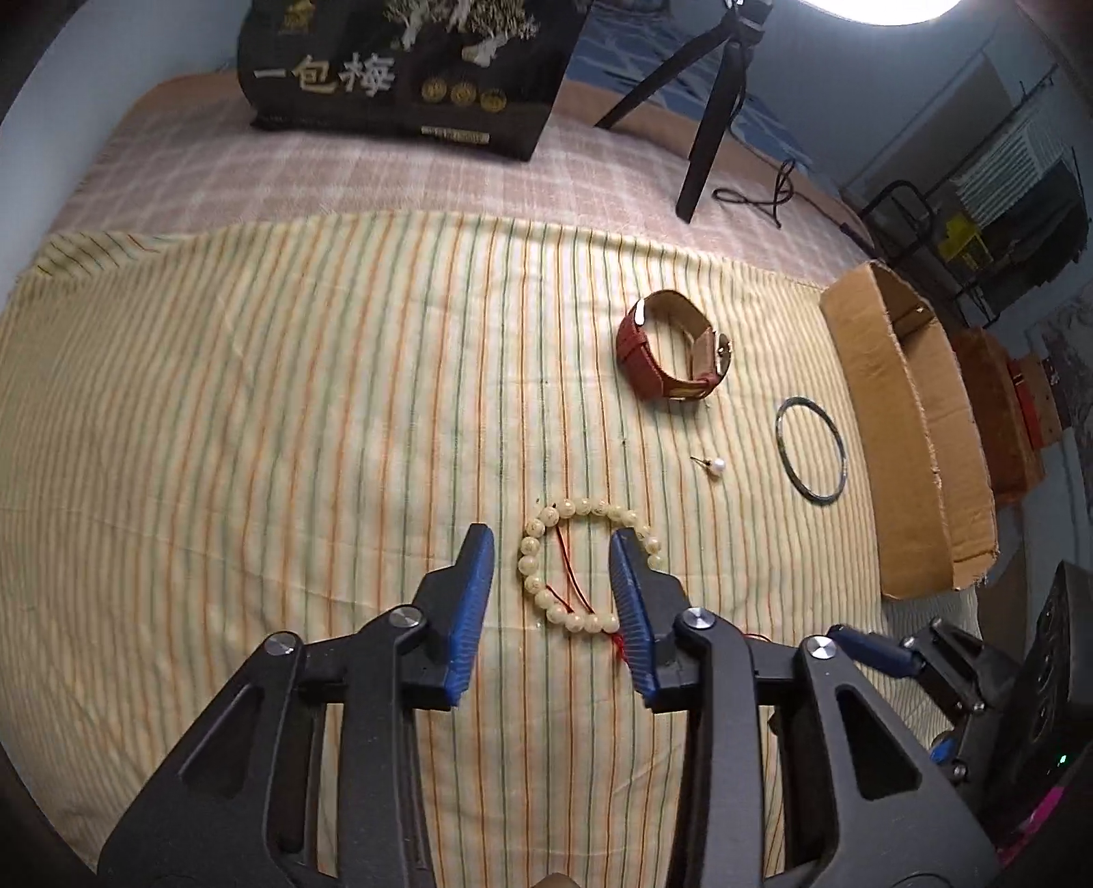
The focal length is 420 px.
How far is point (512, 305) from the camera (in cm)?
20.1
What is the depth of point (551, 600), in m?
0.157
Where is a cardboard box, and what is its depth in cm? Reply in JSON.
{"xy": [889, 340], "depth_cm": 21.7}
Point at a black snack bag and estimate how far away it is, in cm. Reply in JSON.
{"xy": [472, 72], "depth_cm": 18.8}
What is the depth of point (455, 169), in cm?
22.9
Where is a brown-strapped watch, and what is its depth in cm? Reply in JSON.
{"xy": [711, 350], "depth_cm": 20.7}
